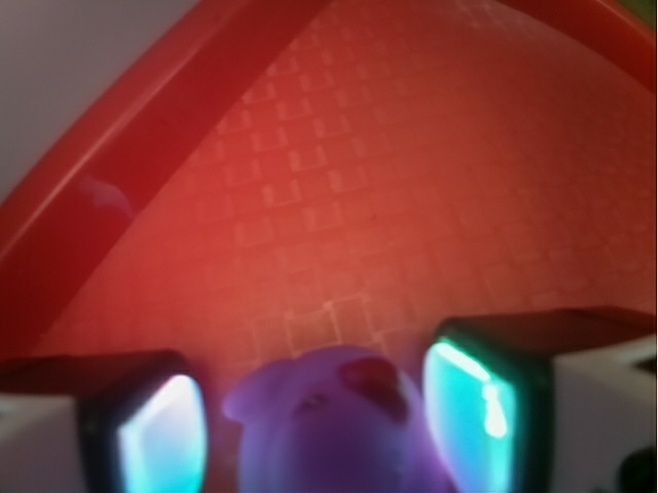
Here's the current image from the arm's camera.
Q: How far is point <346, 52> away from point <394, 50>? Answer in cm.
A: roughly 1.5 cm
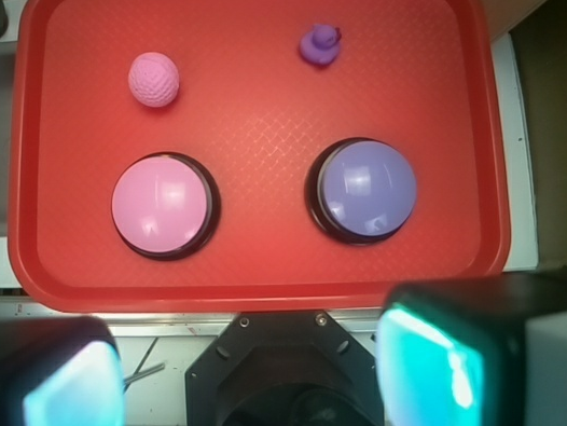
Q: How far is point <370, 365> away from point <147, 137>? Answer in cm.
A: roughly 25.3 cm
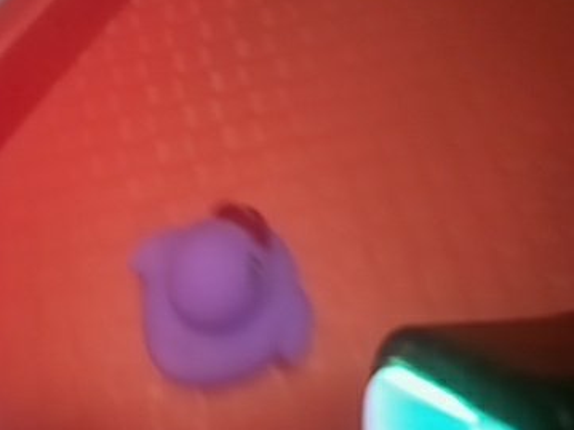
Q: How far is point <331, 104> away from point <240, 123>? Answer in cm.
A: roughly 2.2 cm
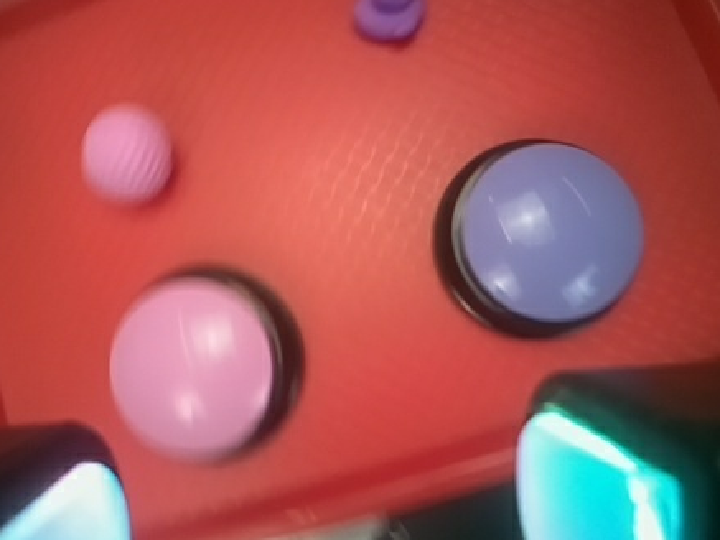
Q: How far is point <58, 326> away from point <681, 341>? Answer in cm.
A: roughly 29.5 cm
